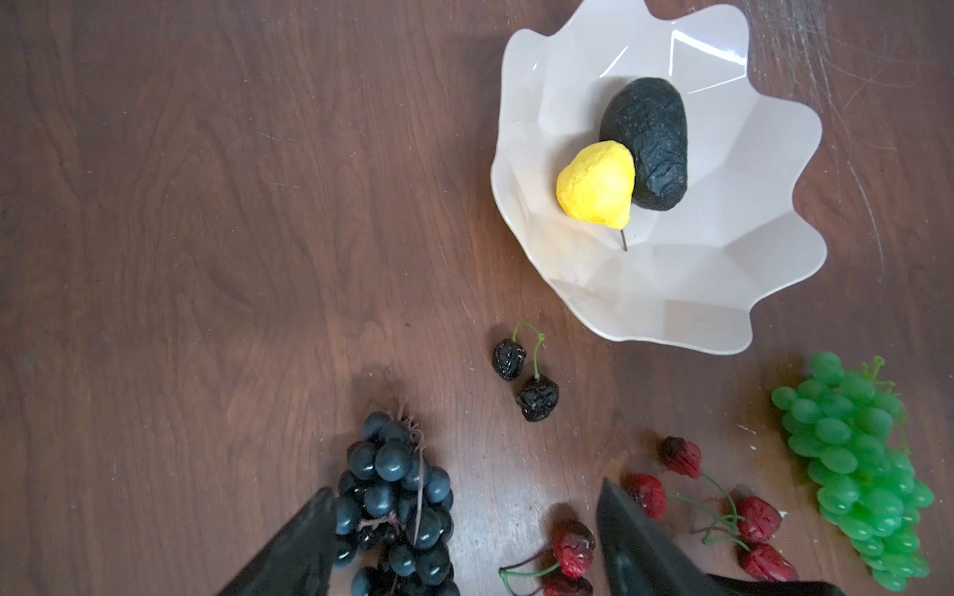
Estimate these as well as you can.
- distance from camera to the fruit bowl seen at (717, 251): 26.8 centimetres
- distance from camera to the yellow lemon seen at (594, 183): 23.1 centimetres
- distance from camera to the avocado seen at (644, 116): 23.8 centimetres
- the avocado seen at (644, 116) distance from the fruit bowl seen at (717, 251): 11.7 centimetres
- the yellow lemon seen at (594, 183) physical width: 5.2 centimetres
